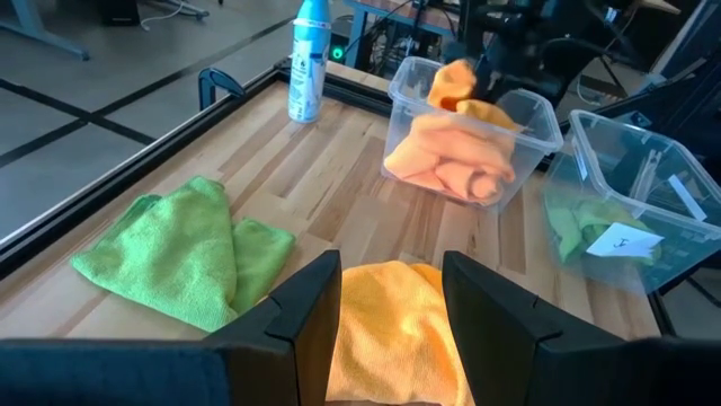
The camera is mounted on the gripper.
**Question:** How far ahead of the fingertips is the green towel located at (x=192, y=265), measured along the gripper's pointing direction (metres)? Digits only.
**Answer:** 0.237

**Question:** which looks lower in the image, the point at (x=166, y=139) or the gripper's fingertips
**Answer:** The gripper's fingertips.

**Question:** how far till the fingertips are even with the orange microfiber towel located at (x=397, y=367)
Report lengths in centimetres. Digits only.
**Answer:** 16.0

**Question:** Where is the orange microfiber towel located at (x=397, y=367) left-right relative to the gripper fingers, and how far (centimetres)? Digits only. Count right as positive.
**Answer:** +2.0

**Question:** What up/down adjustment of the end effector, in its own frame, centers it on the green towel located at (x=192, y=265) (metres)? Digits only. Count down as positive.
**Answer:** +0.132

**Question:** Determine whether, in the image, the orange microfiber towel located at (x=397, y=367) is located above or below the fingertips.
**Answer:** Below.

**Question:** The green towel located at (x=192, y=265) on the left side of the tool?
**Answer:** Yes.

